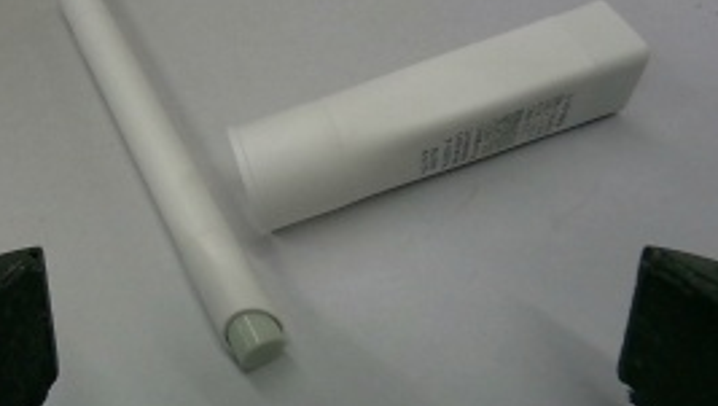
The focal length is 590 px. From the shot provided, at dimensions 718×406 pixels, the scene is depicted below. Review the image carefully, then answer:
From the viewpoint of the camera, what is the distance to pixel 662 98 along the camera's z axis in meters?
0.15

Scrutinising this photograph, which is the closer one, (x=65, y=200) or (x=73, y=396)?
(x=73, y=396)

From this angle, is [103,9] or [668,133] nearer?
[668,133]

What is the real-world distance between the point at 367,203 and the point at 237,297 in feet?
0.13

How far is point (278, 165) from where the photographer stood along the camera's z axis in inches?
4.71

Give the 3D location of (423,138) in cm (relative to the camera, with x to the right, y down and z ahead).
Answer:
(1.3, -1.3, 12.4)

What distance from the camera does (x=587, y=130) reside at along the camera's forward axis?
0.14m

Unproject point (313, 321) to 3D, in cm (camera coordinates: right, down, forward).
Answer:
(-1.0, 2.5, 12.2)

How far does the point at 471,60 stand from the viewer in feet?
0.42

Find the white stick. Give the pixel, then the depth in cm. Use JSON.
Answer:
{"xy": [162, 173], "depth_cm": 13.5}

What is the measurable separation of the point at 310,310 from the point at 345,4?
0.312ft

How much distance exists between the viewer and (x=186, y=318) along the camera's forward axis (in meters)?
0.12

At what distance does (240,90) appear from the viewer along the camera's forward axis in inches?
6.23

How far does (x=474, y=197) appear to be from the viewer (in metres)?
0.14

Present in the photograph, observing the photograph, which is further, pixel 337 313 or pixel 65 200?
pixel 65 200

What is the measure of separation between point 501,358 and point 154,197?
8.4 centimetres

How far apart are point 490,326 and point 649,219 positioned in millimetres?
41

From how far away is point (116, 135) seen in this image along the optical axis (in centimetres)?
15.4
